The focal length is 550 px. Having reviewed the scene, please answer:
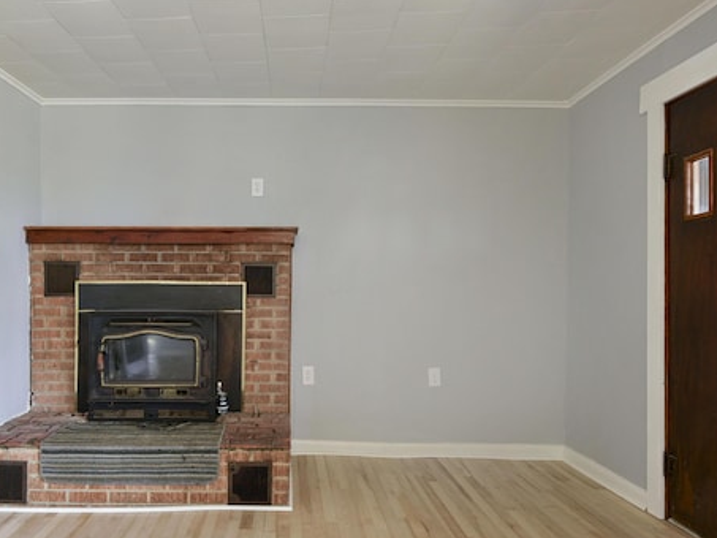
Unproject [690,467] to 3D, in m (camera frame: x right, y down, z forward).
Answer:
(1.47, 0.88, 2.36)

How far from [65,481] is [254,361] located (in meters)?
1.14

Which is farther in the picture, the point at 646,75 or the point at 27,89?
the point at 27,89

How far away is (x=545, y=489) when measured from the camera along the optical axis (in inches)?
114

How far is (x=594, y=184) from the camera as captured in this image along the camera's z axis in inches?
126

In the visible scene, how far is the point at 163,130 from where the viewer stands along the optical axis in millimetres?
3509

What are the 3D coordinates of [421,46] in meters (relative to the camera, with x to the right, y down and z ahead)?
(0.31, -1.09, 2.74)

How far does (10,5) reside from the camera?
2326 mm

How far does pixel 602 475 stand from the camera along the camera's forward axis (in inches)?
117

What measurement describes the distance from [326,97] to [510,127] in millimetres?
1182

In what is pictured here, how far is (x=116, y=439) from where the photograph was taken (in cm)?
273

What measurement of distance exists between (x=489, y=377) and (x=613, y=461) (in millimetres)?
857

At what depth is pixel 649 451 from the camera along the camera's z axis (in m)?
2.60

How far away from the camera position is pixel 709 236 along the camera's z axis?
2299mm

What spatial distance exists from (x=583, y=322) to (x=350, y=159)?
176cm

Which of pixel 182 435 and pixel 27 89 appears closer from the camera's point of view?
pixel 182 435

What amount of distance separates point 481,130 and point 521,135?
0.84 feet

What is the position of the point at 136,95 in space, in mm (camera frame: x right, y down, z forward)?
(-1360, -1061, 3415)

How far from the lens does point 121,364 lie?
3.09 metres

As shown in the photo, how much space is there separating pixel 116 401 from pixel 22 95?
1872 millimetres

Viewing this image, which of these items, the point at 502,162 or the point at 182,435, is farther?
the point at 502,162
